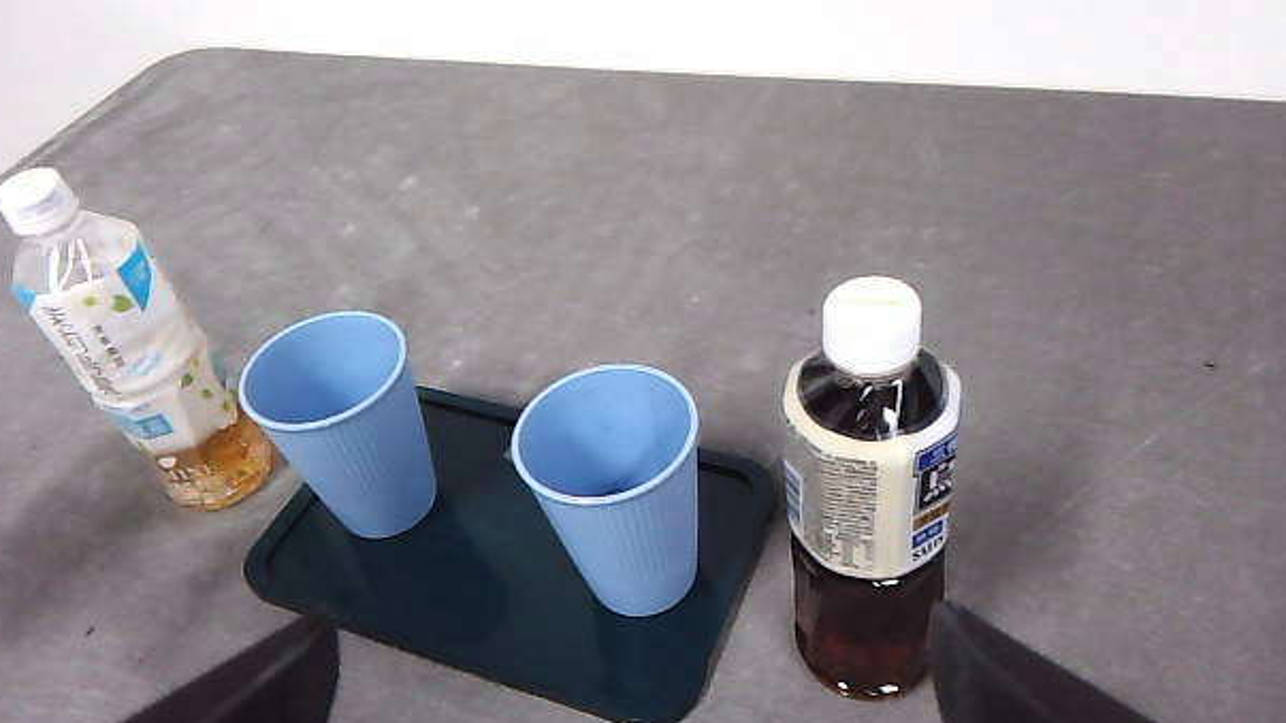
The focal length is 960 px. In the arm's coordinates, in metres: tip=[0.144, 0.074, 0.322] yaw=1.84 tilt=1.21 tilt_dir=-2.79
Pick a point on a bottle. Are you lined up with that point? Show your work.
Bottle: at (92, 286)
Where the gripper would land if lowered vertically: below the picture
Gap right in the picture ≈ -0.275 m
Gap up in the picture ≈ 0.291 m
Picture right, in the arm's axes = (cos(yaw), sin(yaw)) = (cos(1.84), sin(1.84)) = (-0.266, 0.964)
Picture up, in the arm's axes = (-sin(yaw), cos(yaw)) = (-0.964, -0.266)
Move = gap right * picture right + gap up * picture up = -0.275 * (-0.266, 0.964) + 0.291 * (-0.964, -0.266) = (-0.207, -0.343) m
Target = tip + move = (0.144, 0.074) + (-0.207, -0.343) = (-0.063, -0.269) m
Distance to move = sqrt((-0.207)^2 + (-0.343)^2) = 0.401 m
Lined up (within 0.02 m)? 0.401 >= 0.02, so no
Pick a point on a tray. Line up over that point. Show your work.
Tray: at (476, 591)
Where the gripper would land if lowered vertically: below the picture
Gap right in the picture ≈ -0.139 m
Gap up in the picture ≈ 0.230 m
Picture right, in the arm's axes = (cos(yaw), sin(yaw)) = (cos(1.84), sin(1.84)) = (-0.266, 0.964)
Picture up, in the arm's axes = (-sin(yaw), cos(yaw)) = (-0.964, -0.266)
Move = gap right * picture right + gap up * picture up = -0.139 * (-0.266, 0.964) + 0.230 * (-0.964, -0.266) = (-0.185, -0.195) m
Target = tip + move = (0.144, 0.074) + (-0.185, -0.195) = (-0.041, -0.121) m
Distance to move = sqrt((-0.185)^2 + (-0.195)^2) = 0.269 m
Lined up before moving (within 0.02 m)? 0.269 >= 0.02, so no
